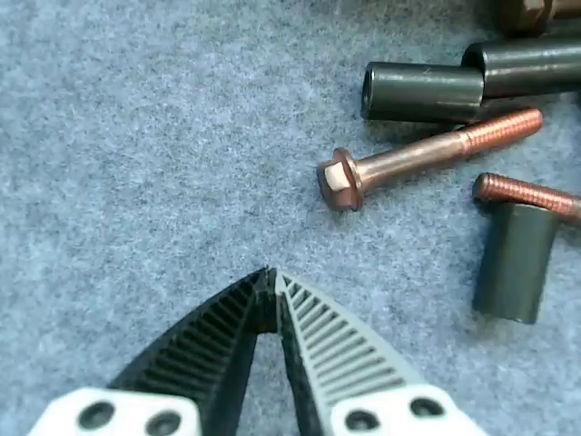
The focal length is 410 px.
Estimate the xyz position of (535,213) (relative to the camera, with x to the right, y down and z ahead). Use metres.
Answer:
(0.070, -0.001, 0.116)

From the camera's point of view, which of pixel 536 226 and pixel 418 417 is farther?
pixel 536 226

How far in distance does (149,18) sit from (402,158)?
0.314 ft

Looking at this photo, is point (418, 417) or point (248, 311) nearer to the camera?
point (418, 417)

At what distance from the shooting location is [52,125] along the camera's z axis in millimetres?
135

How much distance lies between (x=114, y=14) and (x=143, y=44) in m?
0.014

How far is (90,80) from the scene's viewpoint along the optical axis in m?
0.136

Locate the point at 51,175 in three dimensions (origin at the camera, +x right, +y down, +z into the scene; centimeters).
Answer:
(-7.7, -1.4, 13.4)

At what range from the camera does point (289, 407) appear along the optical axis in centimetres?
12.8

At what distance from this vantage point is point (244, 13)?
0.138m

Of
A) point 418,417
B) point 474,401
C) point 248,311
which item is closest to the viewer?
point 418,417

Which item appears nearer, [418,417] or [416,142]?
[418,417]

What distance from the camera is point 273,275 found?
127mm

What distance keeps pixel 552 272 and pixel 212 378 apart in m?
0.111

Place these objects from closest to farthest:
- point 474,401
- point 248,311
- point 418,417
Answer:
point 418,417 < point 248,311 < point 474,401

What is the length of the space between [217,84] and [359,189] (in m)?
0.060

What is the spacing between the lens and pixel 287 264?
132mm

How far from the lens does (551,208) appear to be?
0.124 meters

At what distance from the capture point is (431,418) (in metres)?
0.072

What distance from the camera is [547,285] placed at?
0.131 m

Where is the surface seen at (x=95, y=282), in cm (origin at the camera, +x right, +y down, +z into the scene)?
(-6.1, 2.1, 13.0)

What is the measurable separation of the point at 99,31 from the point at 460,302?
0.485ft

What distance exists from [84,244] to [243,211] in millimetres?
52
